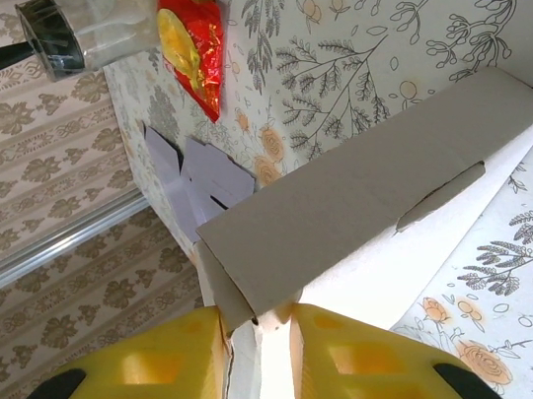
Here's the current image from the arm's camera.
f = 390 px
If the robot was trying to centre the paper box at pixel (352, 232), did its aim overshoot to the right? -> no
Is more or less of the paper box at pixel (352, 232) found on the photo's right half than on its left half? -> more
